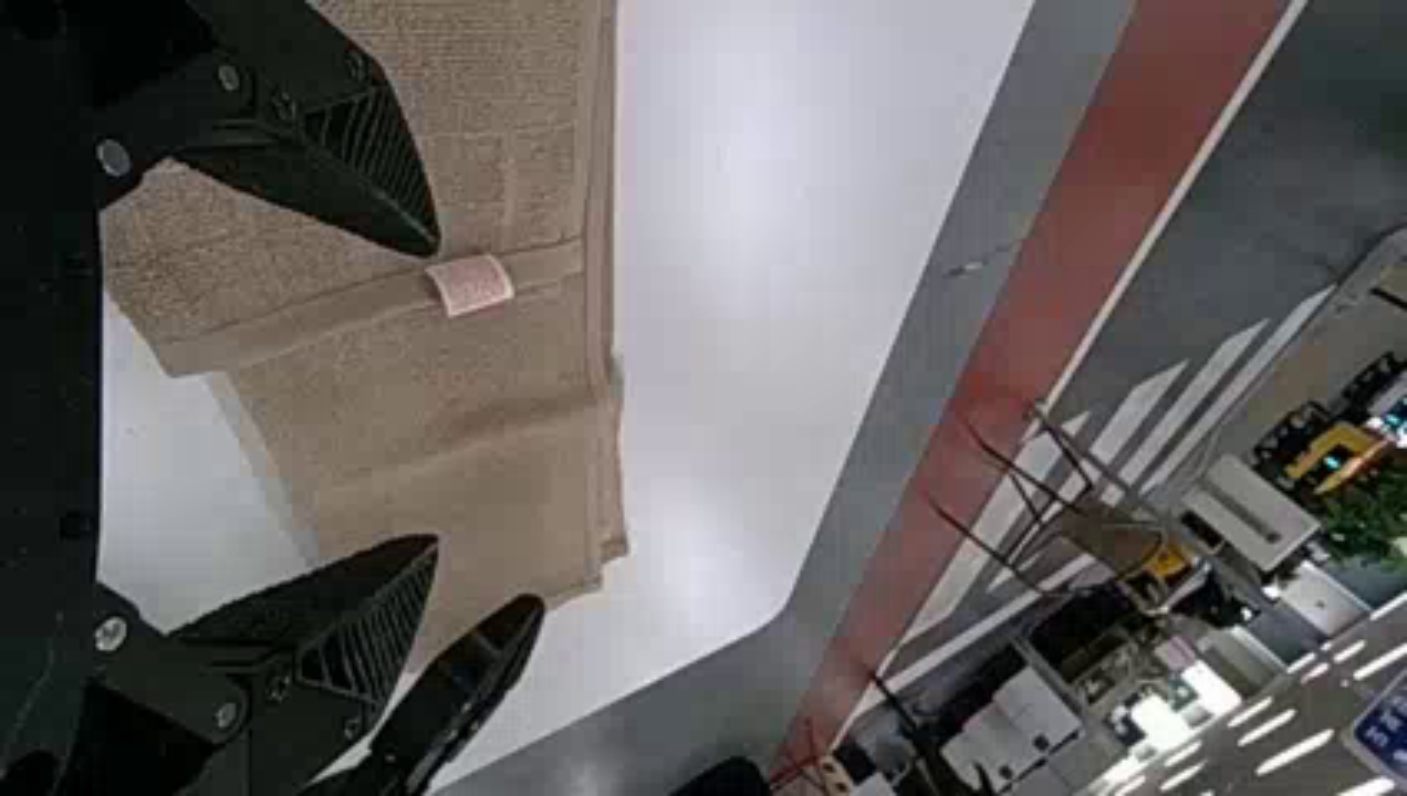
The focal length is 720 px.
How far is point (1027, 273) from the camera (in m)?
2.445
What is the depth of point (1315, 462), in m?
7.434
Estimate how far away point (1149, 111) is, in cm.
218.3
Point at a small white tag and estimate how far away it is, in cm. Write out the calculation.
Location: (472, 280)
Edges: (440, 293), (502, 272)
Size in the image = √((502 - 440)² + (293 - 272)²) = 65 px
True size ≈ 2.7 cm
Depth = focal length × true size / size in the image = 720 × 2.7 / 65 = 29.9 cm
